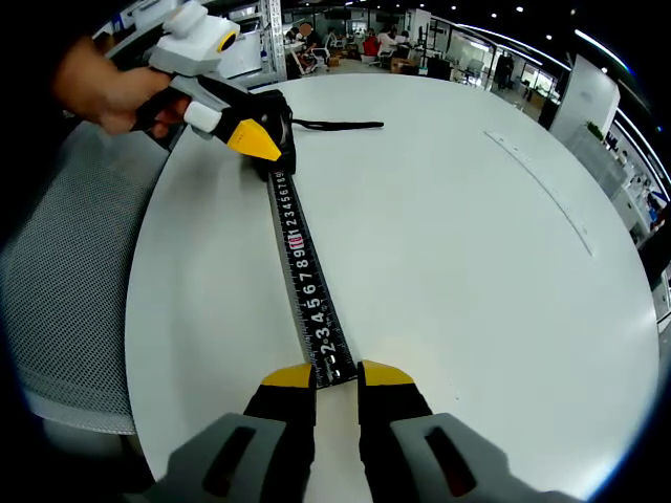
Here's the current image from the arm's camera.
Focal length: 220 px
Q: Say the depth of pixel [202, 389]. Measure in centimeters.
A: That's 11.2cm.
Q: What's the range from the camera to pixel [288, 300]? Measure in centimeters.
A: Maybe 14.8cm.
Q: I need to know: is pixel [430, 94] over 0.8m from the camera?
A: No.
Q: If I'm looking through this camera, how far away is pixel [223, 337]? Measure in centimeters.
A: 13.3cm or so.
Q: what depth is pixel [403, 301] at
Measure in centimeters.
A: Roughly 14.7cm.
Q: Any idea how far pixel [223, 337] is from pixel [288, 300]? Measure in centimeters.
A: They're about 5.5cm apart.
